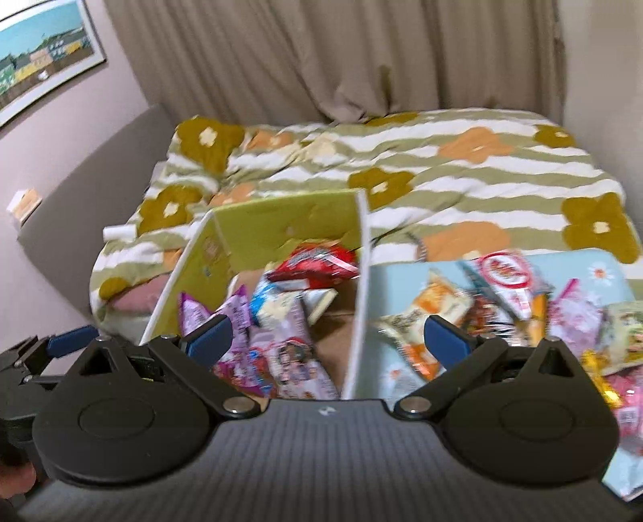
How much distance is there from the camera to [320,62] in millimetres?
1112

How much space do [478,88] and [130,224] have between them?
63.02 inches

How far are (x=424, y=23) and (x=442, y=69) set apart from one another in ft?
0.815

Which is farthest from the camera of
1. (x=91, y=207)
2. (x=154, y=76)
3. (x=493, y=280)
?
(x=154, y=76)

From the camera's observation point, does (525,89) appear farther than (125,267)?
Yes

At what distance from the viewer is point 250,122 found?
1.481 m

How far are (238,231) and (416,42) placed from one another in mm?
1155

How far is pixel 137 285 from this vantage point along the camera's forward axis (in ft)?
2.590

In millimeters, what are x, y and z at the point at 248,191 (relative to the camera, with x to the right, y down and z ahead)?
(-287, -214, 1072)

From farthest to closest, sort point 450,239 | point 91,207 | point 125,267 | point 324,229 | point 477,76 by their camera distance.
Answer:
point 477,76 → point 91,207 → point 125,267 → point 450,239 → point 324,229

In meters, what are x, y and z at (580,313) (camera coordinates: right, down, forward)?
(0.311, 0.079, 0.262)

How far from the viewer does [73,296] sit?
34.27 inches

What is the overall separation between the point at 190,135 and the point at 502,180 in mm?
1182

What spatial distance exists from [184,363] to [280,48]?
4.712 ft

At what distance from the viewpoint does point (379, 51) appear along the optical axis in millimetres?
1039

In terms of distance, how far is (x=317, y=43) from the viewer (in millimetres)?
1059

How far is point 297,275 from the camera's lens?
1.213 ft

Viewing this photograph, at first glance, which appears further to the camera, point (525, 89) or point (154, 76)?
point (154, 76)

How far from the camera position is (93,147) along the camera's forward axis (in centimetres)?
102.8

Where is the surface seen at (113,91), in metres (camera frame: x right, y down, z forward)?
(-1.106, -0.825, 1.103)

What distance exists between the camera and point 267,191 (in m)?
1.041

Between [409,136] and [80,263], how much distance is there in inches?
54.72

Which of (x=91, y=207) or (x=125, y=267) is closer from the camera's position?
(x=125, y=267)
